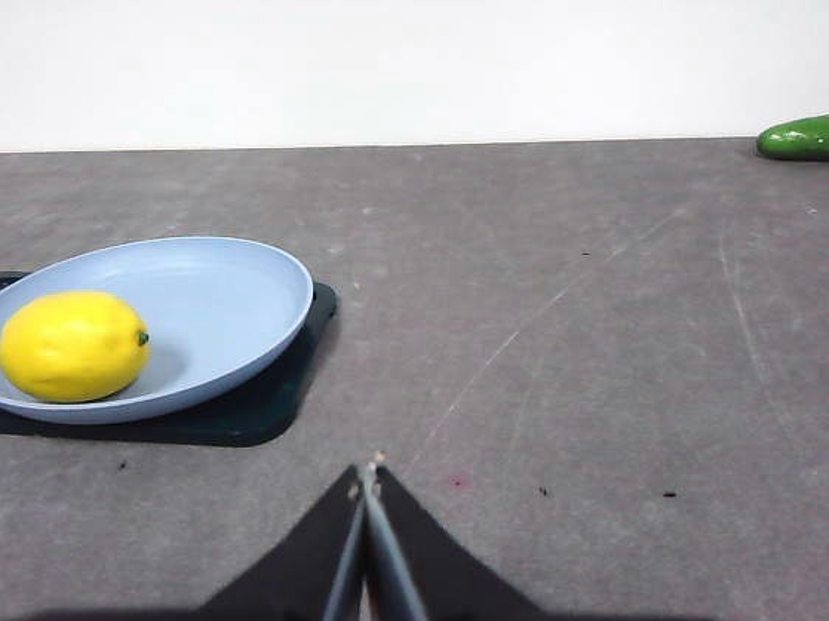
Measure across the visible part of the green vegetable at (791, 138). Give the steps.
Real size ≈ 3.7 cm
Endpoints: (791, 120), (791, 160)
Size in the image = 160 − 120 = 40 px
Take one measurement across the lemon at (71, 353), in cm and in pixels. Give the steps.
Real size ≈ 5.6 cm
Endpoints: (71, 291), (71, 402)
Size in the image = 402 − 291 = 111 px
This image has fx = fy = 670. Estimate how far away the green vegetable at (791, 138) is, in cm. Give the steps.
Distance = focal length × real size ÷ size in the image = 670 × 3.7 ÷ 40 = 62.0 cm
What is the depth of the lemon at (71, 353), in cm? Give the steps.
Distance = focal length × real size ÷ size in the image = 670 × 5.6 ÷ 111 = 33.8 cm
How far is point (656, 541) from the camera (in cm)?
26.9
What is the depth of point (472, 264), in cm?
48.6
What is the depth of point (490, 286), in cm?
45.6
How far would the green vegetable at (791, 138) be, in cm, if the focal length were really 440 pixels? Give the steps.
Distance = focal length × real size ÷ size in the image = 440 × 3.7 ÷ 40 = 40.7 cm
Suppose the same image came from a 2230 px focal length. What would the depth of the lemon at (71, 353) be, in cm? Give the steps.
Distance = focal length × real size ÷ size in the image = 2230 × 5.6 ÷ 111 = 112.5 cm
